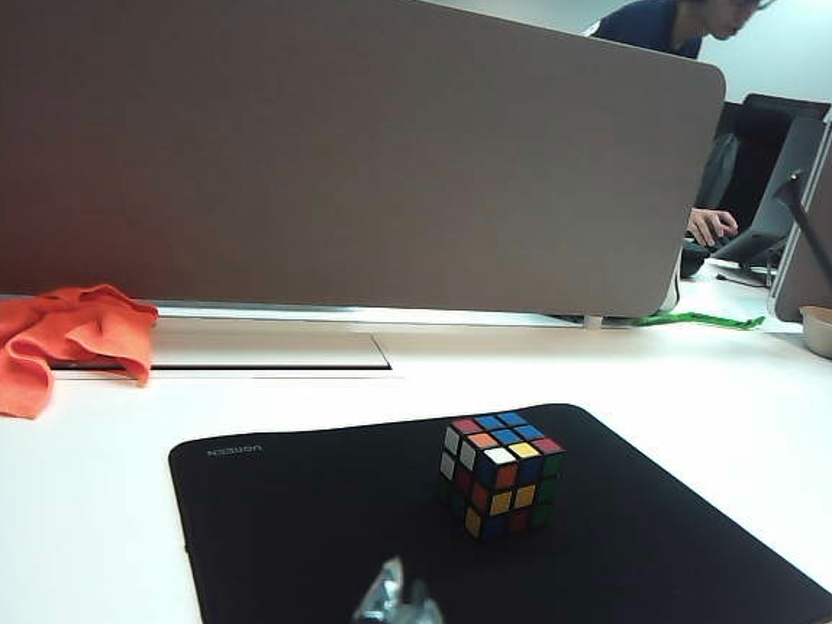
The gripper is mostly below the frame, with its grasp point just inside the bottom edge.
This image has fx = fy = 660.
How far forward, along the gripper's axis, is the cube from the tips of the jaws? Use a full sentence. Ignoring sideways offset, the cube is ahead of the fingertips along the gripper's axis by 25.2 centimeters.
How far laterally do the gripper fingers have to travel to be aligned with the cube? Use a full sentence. The left-right offset of the cube with respect to the end effector is 3.0 centimeters right.
